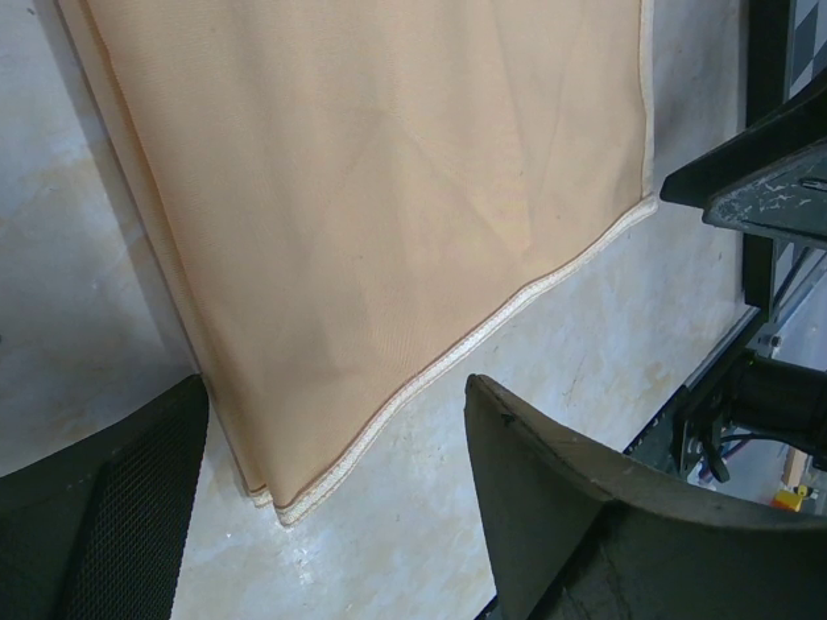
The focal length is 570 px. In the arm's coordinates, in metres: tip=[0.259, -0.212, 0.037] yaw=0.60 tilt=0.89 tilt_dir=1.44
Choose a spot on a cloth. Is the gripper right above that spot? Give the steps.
Cloth: at (385, 151)
Spot straight below the gripper: (291, 370)
Gap right in the picture ≈ 0.035 m
Gap up in the picture ≈ 0.061 m
Picture right, in the arm's axes = (cos(yaw), sin(yaw)) = (cos(0.60), sin(0.60)) = (0.825, 0.565)
Picture up, in the arm's axes = (-sin(yaw), cos(yaw)) = (-0.565, 0.825)
Move = gap right · picture right + gap up · picture up = 0.035 · (0.825, 0.565) + 0.061 · (-0.565, 0.825) = (-0.006, 0.070) m
New position = tip + move = (0.259, -0.212) + (-0.006, 0.070) = (0.253, -0.142) m
Length of the move = √((-0.006)² + 0.070²) = 0.070 m
Lined up (within 0.02 m)? 0.070 ≥ 0.02, so no
